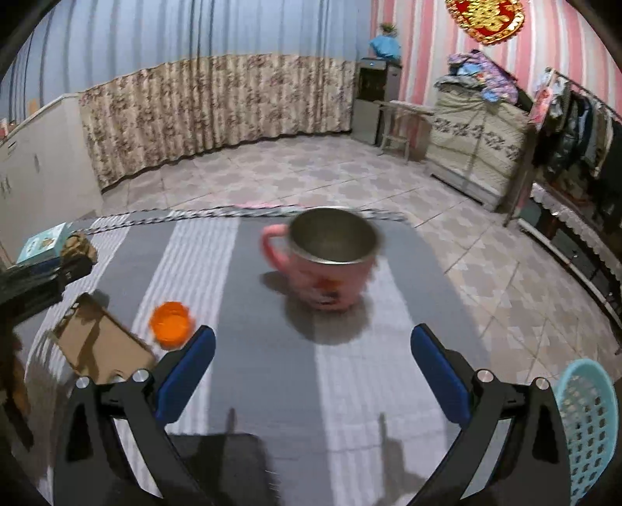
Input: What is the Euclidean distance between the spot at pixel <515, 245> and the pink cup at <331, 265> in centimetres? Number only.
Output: 169
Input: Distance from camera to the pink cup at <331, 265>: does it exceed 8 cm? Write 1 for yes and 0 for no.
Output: 1
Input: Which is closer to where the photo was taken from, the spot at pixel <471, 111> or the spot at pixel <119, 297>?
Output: spot at pixel <119, 297>
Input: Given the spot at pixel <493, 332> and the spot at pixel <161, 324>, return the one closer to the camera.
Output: spot at pixel <161, 324>
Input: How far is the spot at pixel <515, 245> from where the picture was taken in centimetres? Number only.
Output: 117
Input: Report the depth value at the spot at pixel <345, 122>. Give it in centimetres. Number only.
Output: 252
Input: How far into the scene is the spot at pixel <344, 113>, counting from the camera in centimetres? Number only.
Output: 244
